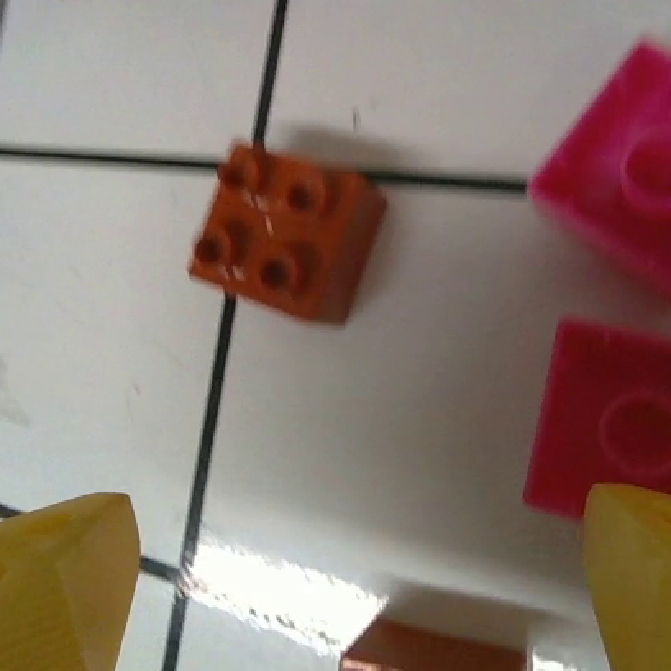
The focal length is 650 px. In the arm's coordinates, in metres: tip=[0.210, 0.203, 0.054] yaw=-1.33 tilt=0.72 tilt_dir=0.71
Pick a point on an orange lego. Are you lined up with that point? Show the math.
Orange lego: at (286, 232)
Going straight down, the gripper lands at: (436, 483)
Gap right in the picture ≈ -0.023 m
Gap up in the picture ≈ 0.051 m
Picture right, in the arm's axes = (cos(yaw), sin(yaw)) = (cos(-1.33), sin(-1.33)) = (0.238, -0.971)
Picture up, in the arm's axes = (-sin(yaw), cos(yaw)) = (0.971, 0.238)
Move = gap right × picture right + gap up × picture up = -0.023 × (0.238, -0.971) + 0.051 × (0.971, 0.238) = (0.044, 0.034) m
Goal = tip + move = (0.210, 0.203) + (0.044, 0.034) = (0.254, 0.237) m
Distance to move = √(0.044² + 0.034²) = 0.056 m
Lined up (within 0.02 m)? 0.056 ≥ 0.02, so no
